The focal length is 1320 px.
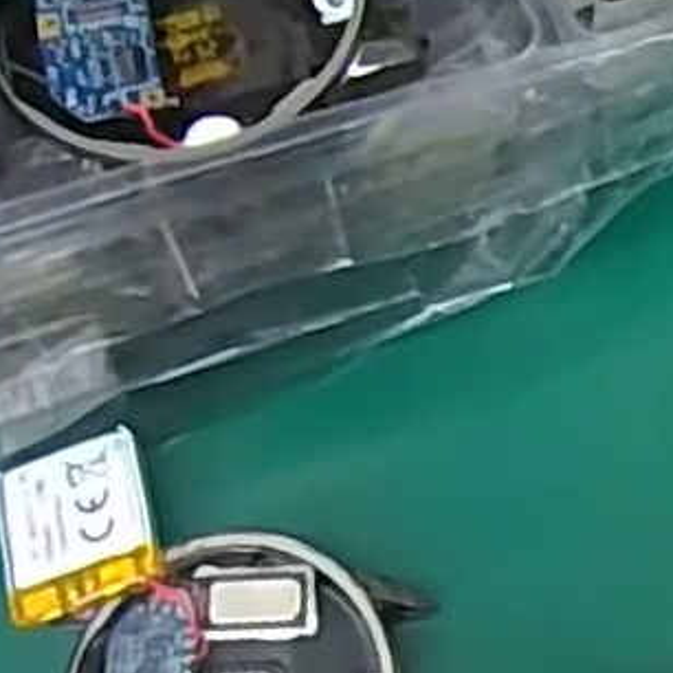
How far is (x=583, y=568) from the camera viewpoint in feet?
0.659

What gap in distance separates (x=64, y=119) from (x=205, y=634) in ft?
0.263

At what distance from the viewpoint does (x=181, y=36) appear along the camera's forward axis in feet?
0.533

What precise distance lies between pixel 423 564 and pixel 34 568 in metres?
0.055

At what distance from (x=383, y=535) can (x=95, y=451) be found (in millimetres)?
44

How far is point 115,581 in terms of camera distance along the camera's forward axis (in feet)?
0.620

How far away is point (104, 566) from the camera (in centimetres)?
18.9

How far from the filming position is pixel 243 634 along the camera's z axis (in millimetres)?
193

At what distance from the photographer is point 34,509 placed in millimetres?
195

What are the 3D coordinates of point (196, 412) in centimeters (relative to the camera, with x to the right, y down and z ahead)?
(-2.1, 1.1, 20.3)

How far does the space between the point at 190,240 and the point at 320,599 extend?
61 mm

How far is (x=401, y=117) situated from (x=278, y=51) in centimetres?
1.9

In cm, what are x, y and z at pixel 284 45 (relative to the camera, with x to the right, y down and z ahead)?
(-0.6, -3.6, 16.2)

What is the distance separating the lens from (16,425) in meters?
0.202

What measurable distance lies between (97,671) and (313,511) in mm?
37

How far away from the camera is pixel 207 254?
0.545ft

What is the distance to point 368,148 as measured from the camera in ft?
0.513

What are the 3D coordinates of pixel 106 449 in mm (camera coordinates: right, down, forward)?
(-32, 16, 195)
